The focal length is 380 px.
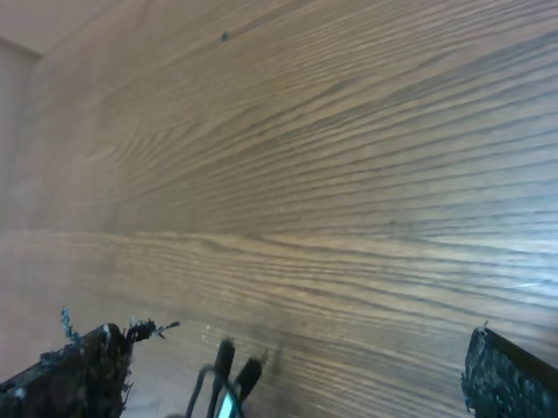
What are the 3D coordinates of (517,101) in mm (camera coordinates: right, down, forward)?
(134, -60, 201)

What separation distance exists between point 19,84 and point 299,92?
0.817 m

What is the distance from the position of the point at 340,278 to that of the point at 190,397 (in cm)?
19.1

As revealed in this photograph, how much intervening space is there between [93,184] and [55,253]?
14.3 cm

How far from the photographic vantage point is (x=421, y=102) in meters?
0.239

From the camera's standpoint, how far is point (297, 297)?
0.924 ft

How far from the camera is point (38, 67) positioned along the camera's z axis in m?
0.845

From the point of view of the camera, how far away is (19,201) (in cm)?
77.4

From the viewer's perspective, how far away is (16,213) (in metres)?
0.768

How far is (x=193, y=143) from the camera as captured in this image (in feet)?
1.322

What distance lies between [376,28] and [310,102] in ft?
0.238

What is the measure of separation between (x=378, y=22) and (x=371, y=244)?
163 mm

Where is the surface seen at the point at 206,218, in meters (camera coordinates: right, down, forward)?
(-0.069, 0.009, 0.369)

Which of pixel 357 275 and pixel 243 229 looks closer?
pixel 357 275

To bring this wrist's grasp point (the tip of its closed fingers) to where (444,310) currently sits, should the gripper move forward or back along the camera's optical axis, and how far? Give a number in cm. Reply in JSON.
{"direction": "forward", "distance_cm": 11.5}

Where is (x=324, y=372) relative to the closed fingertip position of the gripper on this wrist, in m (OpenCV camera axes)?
(0.025, 0.077, 0.161)

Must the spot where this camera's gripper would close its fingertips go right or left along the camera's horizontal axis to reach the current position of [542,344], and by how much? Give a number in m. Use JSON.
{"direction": "right", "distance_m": 0.124}

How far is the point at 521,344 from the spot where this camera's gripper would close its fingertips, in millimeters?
150

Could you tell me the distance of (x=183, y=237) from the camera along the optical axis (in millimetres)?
388

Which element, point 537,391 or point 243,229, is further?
point 243,229

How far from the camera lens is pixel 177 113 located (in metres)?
0.436

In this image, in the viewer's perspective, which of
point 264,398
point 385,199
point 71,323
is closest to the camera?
point 385,199

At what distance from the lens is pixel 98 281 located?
0.496 metres

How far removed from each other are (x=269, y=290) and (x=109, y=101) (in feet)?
1.372

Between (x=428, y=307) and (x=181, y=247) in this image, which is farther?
(x=181, y=247)

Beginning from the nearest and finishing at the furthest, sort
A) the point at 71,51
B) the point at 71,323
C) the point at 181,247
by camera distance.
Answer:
the point at 181,247 → the point at 71,323 → the point at 71,51

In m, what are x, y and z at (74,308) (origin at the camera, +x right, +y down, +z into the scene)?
(-0.276, 0.135, 0.529)
